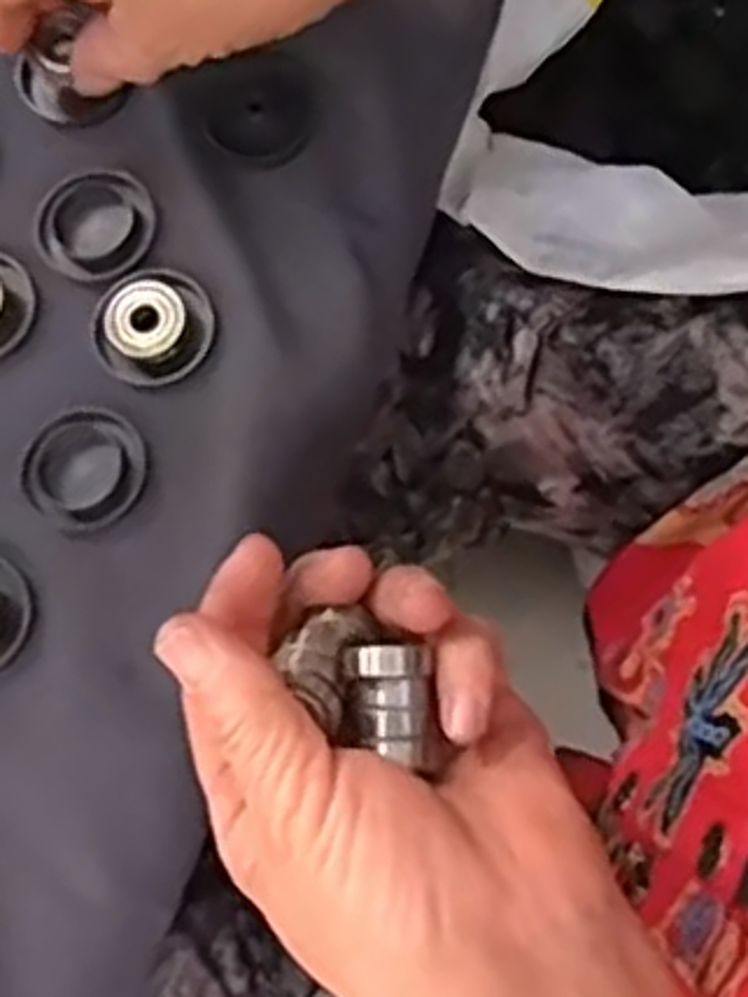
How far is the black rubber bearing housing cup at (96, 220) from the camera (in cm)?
39.3
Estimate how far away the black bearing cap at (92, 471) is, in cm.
36.9
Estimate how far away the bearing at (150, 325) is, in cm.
37.9
